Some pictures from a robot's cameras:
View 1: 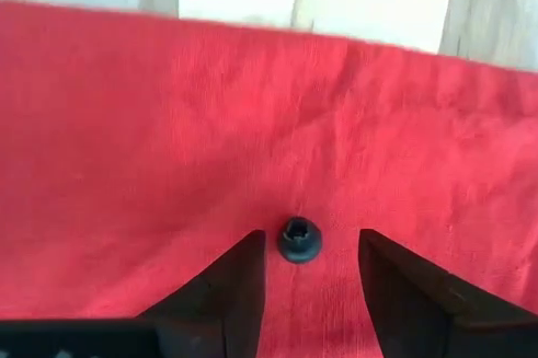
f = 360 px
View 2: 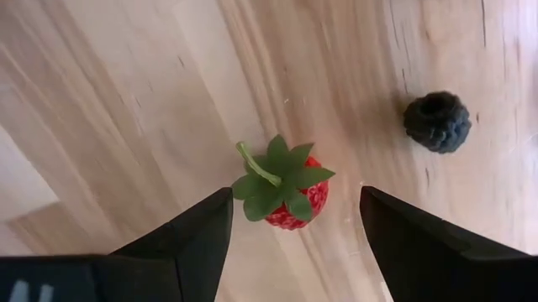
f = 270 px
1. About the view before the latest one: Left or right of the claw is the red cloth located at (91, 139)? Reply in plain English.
Going by the photo, left.
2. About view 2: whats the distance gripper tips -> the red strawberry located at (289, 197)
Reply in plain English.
approx 0.6 centimeters
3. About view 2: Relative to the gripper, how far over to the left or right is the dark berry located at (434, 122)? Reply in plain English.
About 5.1 centimeters to the right.
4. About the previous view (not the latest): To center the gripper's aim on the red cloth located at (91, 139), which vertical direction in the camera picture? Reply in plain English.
Up, toward the red cloth located at (91, 139).
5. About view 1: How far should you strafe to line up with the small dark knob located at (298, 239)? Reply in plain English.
Probably 0.6 centimeters to the left.
